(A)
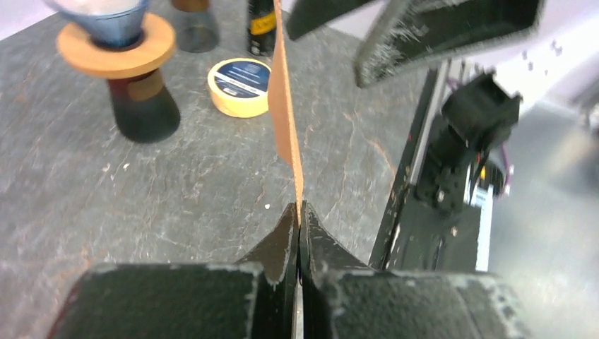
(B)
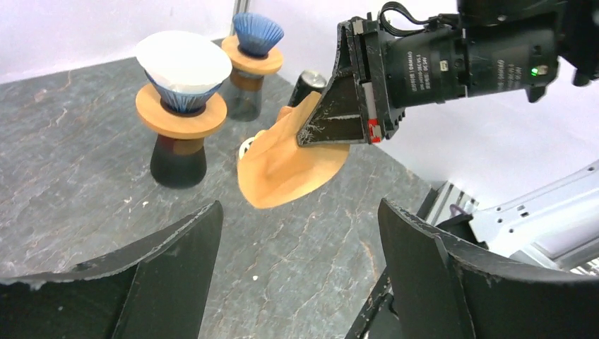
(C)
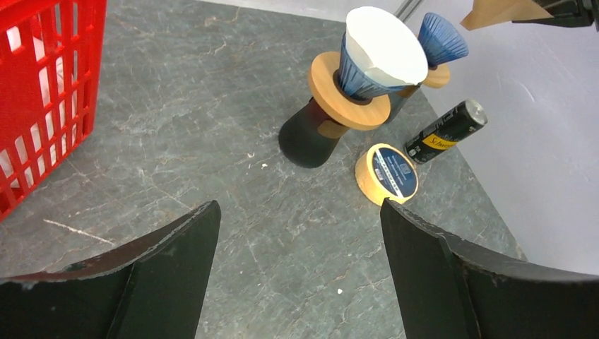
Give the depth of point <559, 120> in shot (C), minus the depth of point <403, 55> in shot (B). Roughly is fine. 0.36 m
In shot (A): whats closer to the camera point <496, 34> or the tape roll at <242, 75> Point <496, 34>
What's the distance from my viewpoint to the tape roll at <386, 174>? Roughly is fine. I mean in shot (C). About 0.50 m
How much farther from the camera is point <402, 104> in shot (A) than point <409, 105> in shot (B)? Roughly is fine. 0.32 m
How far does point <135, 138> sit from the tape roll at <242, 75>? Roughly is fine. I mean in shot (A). About 0.19 m
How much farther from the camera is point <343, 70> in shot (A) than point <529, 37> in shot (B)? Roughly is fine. 0.41 m
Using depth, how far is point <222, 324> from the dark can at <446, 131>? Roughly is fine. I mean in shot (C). About 0.46 m
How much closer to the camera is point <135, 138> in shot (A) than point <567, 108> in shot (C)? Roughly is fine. 0.14 m
